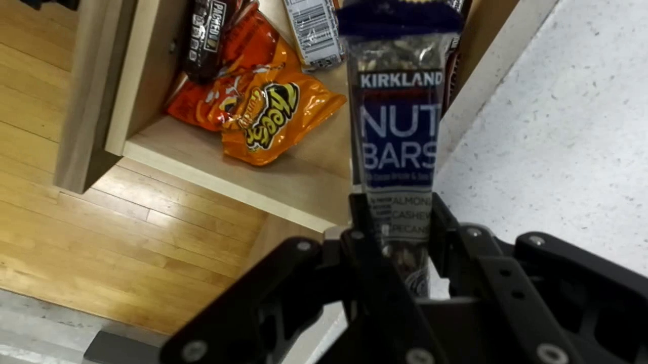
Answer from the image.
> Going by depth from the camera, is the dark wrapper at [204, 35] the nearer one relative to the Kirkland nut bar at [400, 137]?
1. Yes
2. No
2.
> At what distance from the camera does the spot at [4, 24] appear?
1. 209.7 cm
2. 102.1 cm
2.
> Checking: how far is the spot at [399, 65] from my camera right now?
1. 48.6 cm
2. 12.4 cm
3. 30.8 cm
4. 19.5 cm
2.
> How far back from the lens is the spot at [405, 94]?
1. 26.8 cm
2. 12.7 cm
2.
